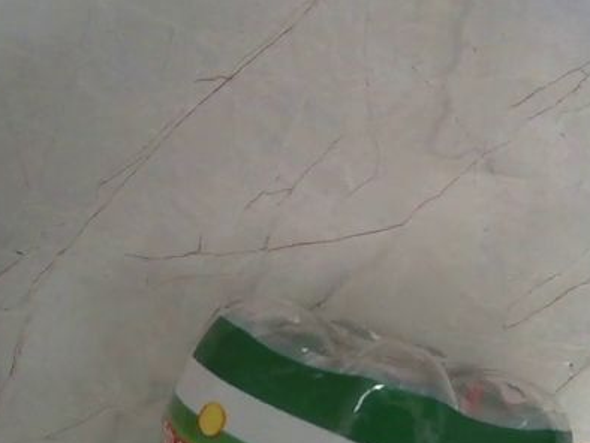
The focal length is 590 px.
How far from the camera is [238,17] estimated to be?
137 mm

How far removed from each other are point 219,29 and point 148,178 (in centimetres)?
3.7

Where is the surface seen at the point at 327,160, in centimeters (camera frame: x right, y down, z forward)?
(0.7, -1.3, 13.0)

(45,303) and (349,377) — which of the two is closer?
(349,377)

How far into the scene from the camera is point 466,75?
0.428 feet

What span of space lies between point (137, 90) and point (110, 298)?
1.85 inches

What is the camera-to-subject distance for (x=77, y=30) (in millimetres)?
140

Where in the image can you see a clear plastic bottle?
(370, 425)

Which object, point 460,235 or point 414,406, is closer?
point 414,406

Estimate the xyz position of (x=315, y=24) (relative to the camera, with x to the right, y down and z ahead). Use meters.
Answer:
(0.005, -0.044, 0.135)

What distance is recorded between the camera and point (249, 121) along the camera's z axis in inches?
5.25

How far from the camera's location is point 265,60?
135 mm

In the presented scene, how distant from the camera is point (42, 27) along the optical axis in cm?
14.1

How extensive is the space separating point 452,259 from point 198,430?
70mm

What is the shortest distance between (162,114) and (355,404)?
0.09m

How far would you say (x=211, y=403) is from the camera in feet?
0.25

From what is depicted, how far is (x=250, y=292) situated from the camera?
0.13m
